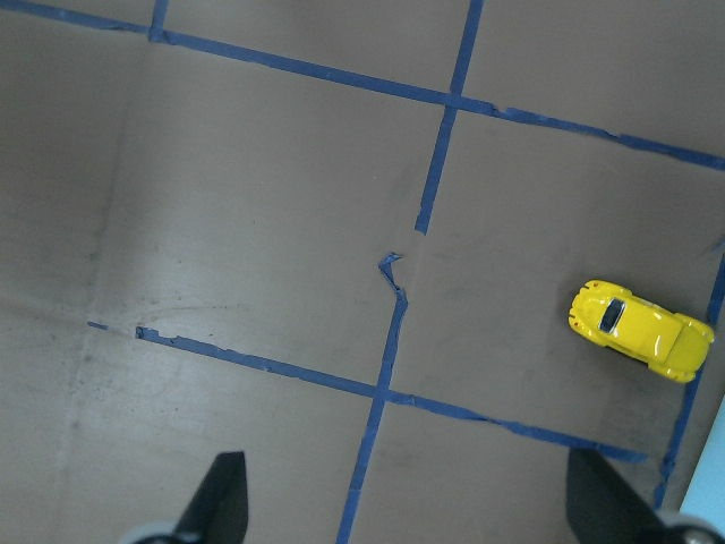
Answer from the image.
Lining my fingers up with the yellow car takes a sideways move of 17 centimetres to the right.
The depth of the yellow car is 38 centimetres.
